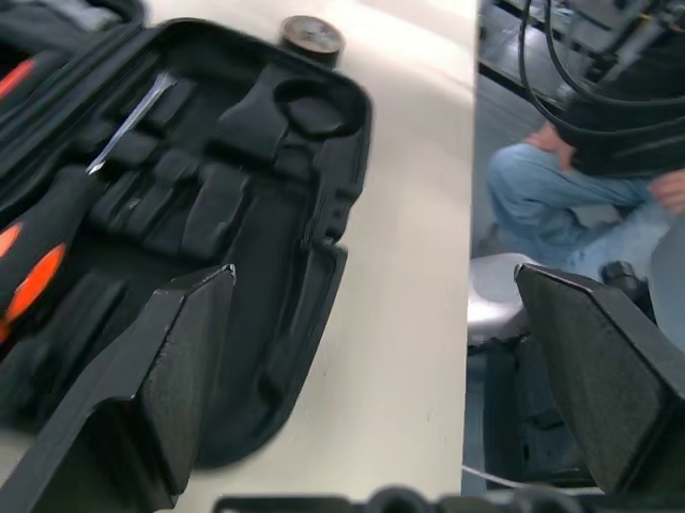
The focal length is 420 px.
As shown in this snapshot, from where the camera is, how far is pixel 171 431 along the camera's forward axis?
0.07m

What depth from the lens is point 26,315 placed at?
14.6 centimetres

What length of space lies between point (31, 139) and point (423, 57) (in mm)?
322

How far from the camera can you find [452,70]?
38.7 centimetres

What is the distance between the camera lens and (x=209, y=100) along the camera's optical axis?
0.24 metres

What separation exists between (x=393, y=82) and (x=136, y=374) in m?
0.33

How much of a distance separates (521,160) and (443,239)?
2.658ft

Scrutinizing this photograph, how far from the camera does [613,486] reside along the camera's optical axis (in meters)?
0.07

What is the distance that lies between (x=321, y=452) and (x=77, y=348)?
95 mm

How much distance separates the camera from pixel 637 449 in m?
0.06

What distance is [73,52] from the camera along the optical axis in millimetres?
212

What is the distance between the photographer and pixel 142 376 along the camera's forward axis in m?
0.06

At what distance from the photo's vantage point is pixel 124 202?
7.10 inches

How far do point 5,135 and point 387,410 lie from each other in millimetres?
195

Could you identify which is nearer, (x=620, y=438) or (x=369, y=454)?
(x=620, y=438)

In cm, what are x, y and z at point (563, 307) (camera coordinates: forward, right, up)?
(8.4, 4.4, -1.0)

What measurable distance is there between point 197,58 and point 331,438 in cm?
23.3

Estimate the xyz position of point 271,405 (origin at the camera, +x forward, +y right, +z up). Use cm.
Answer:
(14.7, -2.5, -5.1)

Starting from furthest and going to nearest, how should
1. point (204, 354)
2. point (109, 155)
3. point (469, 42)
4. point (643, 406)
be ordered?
point (469, 42) > point (109, 155) > point (204, 354) > point (643, 406)

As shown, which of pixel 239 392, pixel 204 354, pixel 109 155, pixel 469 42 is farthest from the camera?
pixel 469 42

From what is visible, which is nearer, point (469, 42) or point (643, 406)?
point (643, 406)

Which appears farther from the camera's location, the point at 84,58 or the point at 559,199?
the point at 559,199

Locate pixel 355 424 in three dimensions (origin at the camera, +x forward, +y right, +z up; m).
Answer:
(0.174, 0.005, -0.069)
